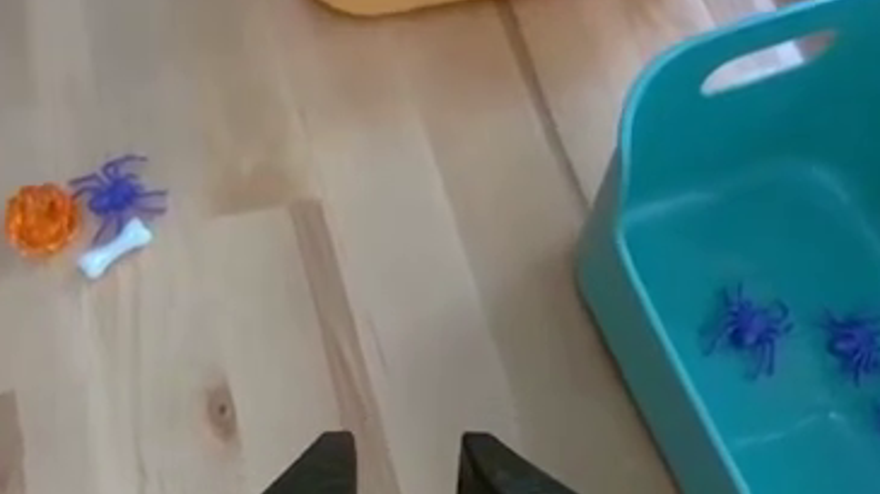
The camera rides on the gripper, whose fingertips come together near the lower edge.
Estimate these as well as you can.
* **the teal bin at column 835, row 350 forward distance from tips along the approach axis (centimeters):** 15
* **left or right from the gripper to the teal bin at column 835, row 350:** right
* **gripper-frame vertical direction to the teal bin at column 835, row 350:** down
